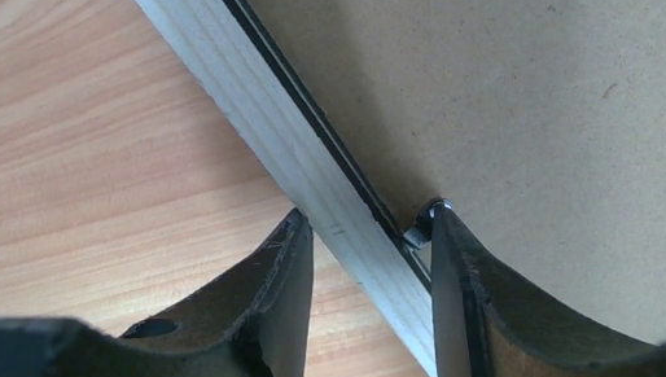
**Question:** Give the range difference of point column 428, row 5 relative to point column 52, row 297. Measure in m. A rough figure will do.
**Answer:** -0.06

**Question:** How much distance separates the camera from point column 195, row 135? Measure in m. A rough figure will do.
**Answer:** 0.15

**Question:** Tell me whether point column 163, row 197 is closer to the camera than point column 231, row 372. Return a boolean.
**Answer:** False

